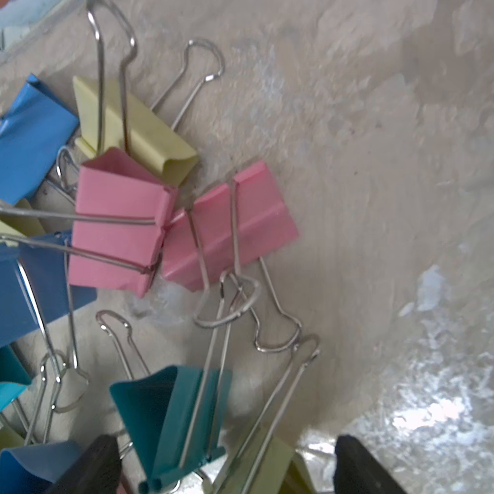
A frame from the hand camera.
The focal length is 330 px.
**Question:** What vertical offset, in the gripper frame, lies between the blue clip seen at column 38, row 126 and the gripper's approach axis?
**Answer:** 76 millimeters up

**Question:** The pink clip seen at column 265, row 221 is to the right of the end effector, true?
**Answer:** Yes

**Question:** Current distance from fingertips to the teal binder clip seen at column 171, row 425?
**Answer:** 19 millimeters

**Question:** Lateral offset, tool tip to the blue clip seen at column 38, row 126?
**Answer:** 86 millimeters to the left

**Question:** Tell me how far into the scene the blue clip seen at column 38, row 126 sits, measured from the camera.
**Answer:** 148 millimeters

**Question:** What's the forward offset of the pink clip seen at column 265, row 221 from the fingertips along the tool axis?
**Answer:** 47 millimeters

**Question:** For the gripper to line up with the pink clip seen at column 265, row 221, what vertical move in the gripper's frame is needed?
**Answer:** 51 millimeters up

